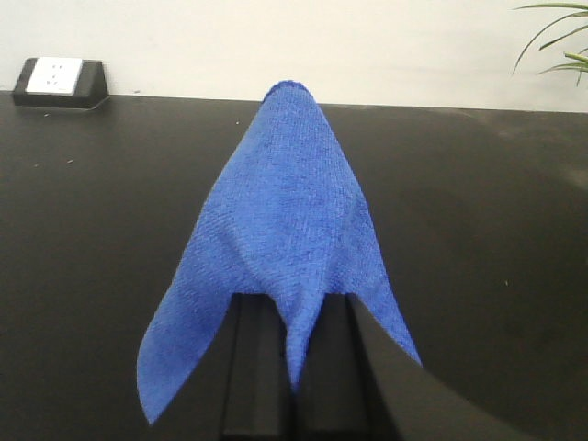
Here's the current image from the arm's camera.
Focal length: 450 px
distance from camera to the blue cloth at (280, 230)?
around 11.5 centimeters

distance from camera to the spot at (447, 188)?
around 64.7 centimeters

distance from camera to the black worktop at (478, 212)?
around 59.3 centimeters

distance from camera to the spot at (406, 379)?
around 7.6 centimeters

distance from camera to the spot at (195, 261)?
around 13.1 centimeters

distance from camera to the white wall at (184, 50)?
around 89.1 centimeters

Please compute the straight-line distance between the white wall at (184, 50) and the black worktop at (478, 212).
around 62.4 centimeters

Where along the depth axis is the spot at (24, 80), counting from the camera?
around 86.6 centimeters

